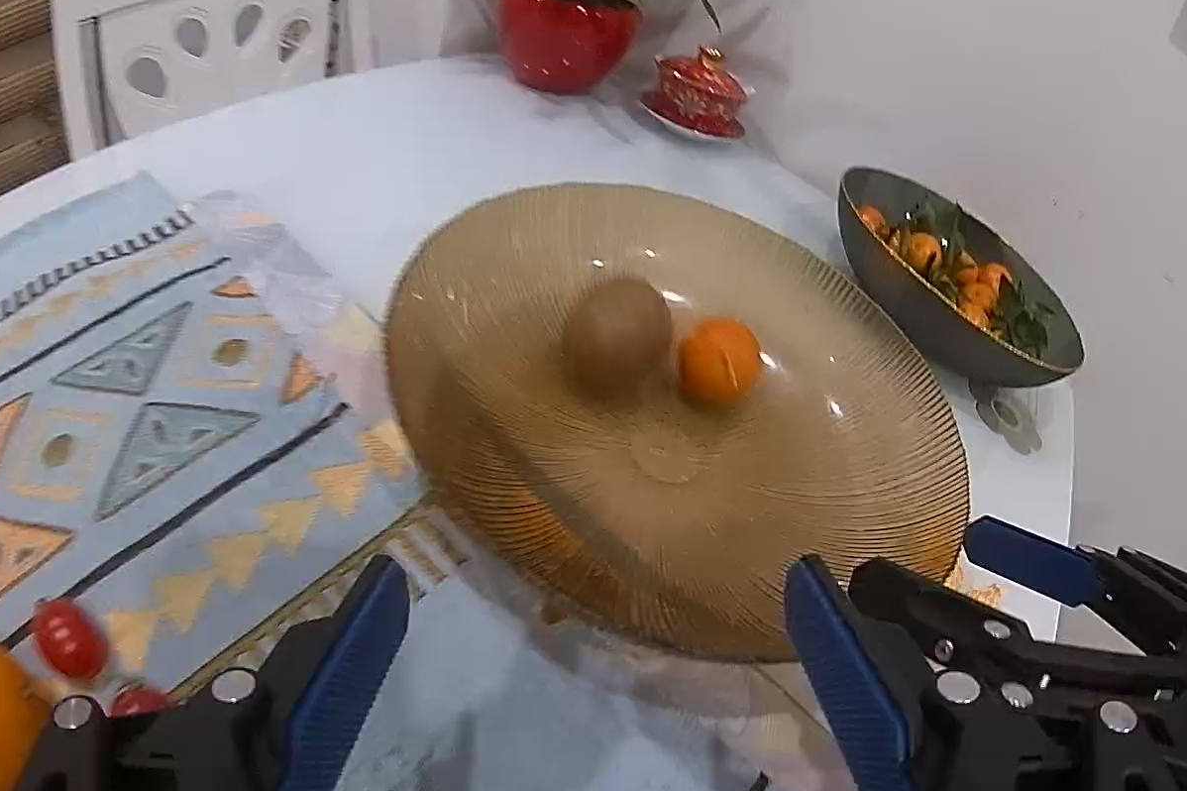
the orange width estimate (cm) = 4.4
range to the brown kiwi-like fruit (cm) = 30.0
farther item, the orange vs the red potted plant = red potted plant
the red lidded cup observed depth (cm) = 54.6
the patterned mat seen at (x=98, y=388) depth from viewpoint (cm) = 22.0
